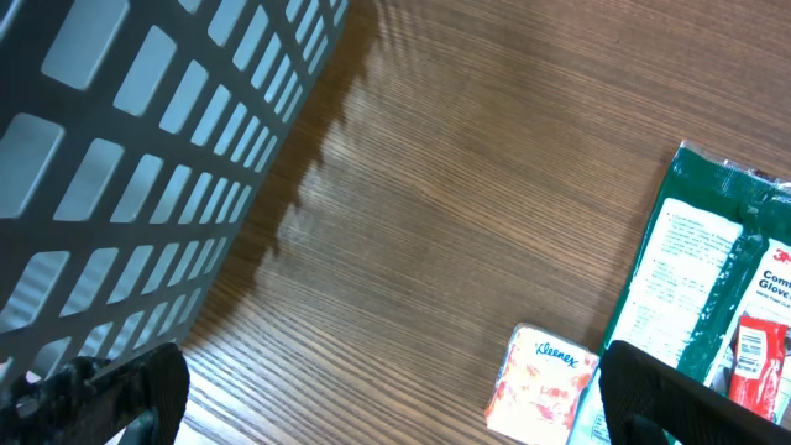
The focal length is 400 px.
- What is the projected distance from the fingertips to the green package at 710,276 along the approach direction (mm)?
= 162
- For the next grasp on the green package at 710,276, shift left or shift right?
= right
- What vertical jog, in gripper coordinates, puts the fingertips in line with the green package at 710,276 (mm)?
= 82 down
